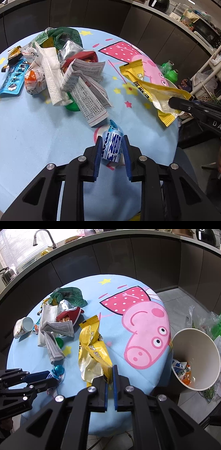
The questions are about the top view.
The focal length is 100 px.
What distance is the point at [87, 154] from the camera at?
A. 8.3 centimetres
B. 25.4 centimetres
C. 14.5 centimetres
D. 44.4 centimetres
A
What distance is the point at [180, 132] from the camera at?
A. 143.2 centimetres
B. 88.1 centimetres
B
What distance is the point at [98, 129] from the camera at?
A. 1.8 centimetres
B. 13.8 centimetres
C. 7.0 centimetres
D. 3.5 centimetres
B
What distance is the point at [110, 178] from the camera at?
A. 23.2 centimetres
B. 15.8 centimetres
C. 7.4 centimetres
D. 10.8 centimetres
D
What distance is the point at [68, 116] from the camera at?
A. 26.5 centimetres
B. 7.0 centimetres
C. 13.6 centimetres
C
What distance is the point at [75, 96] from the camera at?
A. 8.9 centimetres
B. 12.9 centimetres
B
